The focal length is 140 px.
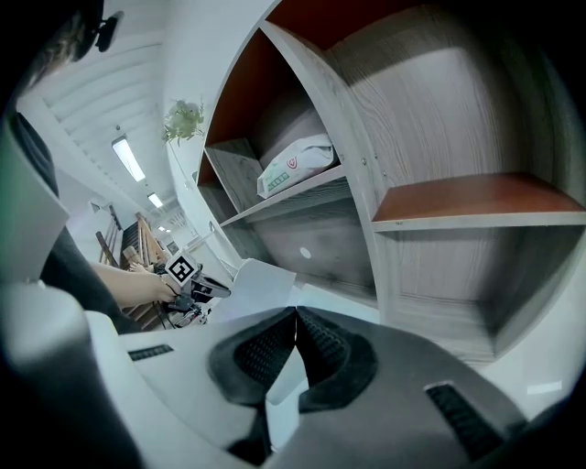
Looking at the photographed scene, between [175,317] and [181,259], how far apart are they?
2.033 metres

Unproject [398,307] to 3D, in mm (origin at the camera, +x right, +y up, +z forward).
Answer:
(257, -173, 272)

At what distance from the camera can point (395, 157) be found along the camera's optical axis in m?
0.172

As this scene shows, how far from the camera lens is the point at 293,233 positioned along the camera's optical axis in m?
0.479

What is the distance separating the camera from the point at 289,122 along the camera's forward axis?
25.1 cm

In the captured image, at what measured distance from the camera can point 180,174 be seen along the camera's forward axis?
4.457ft

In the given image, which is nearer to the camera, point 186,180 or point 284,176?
point 284,176

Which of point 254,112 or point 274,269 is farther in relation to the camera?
point 274,269

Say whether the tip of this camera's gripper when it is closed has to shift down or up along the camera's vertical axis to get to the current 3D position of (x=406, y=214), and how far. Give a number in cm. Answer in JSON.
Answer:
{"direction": "up", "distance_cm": 7.5}

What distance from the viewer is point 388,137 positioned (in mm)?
162

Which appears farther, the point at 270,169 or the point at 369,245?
the point at 270,169

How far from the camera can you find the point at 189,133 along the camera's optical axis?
37.0cm

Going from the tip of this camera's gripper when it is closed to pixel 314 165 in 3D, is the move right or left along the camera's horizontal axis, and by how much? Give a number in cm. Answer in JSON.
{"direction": "right", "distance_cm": 3.3}

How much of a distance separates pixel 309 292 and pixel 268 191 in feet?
1.001

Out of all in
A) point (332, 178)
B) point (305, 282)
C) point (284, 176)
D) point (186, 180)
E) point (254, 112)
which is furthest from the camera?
point (186, 180)

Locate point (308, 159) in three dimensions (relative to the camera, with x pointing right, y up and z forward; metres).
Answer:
(0.018, 0.102, 0.167)

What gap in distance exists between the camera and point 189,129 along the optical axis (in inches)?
14.22

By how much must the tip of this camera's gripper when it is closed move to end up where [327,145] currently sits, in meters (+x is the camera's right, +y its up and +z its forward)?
(0.046, 0.162, 0.037)

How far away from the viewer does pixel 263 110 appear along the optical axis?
0.856 feet

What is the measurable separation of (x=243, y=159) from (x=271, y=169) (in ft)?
0.678

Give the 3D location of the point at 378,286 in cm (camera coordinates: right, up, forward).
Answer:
(12.0, -7.0, 17.4)

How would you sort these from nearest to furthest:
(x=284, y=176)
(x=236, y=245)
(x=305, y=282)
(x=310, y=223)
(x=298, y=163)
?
1. (x=298, y=163)
2. (x=284, y=176)
3. (x=310, y=223)
4. (x=305, y=282)
5. (x=236, y=245)

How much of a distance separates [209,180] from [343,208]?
0.589 m

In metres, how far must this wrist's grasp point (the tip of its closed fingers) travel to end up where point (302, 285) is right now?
0.441

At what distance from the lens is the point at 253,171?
374mm

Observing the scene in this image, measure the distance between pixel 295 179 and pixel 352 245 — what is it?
0.227 metres

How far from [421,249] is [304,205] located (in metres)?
0.284
